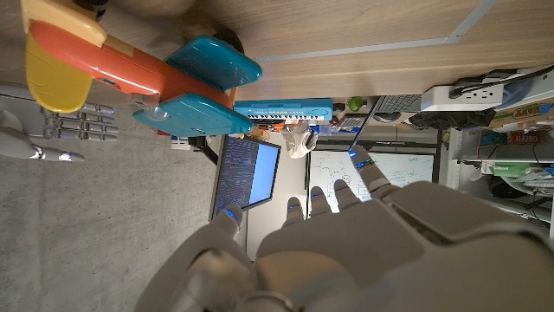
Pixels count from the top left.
Prompt: In the actual world, the toy plane at (138,78) is how far from the spot at pixel (317,61)? Answer in a sentence. Write unknown for anything that's not in the picture.
Response: A straight line from the toy plane at (138,78) to the spot at pixel (317,61) would be 0.312 m long.

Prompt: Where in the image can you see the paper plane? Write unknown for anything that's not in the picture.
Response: unknown

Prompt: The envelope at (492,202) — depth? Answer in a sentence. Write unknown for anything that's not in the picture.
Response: unknown

